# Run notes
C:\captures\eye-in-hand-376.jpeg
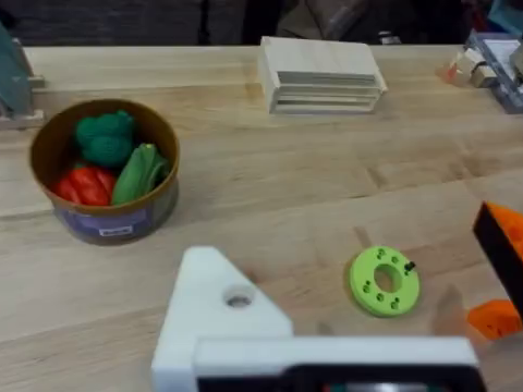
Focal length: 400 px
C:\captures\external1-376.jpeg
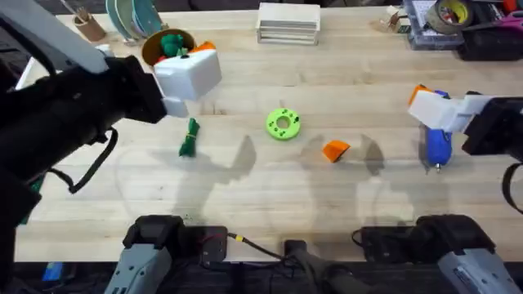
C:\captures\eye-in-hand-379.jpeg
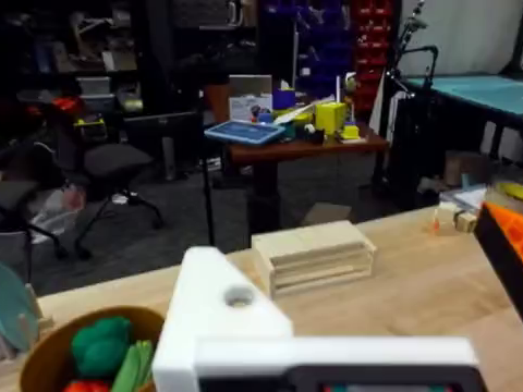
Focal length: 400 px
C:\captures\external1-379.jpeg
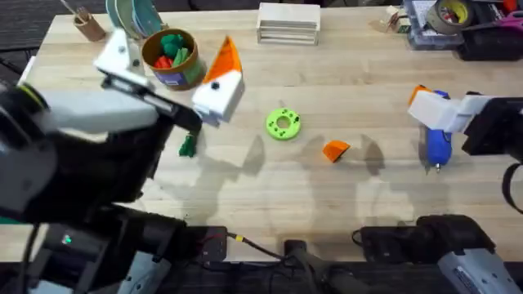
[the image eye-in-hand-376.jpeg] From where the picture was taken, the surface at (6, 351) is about 391 mm away.
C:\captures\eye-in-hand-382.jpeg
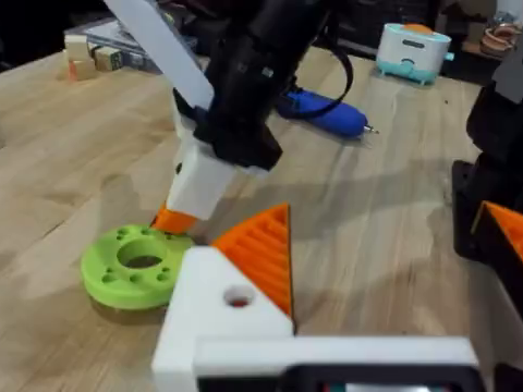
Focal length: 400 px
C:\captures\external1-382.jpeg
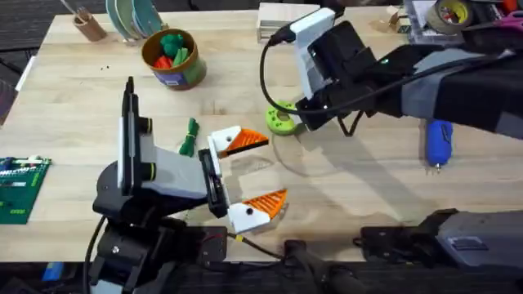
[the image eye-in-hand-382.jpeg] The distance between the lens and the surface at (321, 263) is 383 mm.
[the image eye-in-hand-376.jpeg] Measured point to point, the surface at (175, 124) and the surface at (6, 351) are 326 mm apart.
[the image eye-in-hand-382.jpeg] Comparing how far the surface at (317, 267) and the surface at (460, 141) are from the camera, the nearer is the surface at (317, 267).
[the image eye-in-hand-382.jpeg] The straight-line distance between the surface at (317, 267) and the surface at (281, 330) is 267 mm.
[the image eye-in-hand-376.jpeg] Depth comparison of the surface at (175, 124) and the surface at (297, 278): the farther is the surface at (175, 124).
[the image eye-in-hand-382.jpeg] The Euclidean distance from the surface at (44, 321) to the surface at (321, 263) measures 236 mm.
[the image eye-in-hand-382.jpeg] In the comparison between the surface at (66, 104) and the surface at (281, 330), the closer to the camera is the surface at (281, 330).
